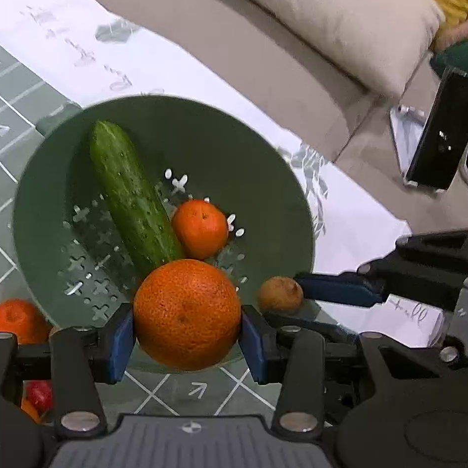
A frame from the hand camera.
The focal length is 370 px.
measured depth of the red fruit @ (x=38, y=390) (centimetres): 21.1
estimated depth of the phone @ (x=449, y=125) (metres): 0.353
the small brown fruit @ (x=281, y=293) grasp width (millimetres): 25
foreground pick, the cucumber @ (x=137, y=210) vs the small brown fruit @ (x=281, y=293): small brown fruit
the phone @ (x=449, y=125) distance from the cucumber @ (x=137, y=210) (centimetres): 37.6
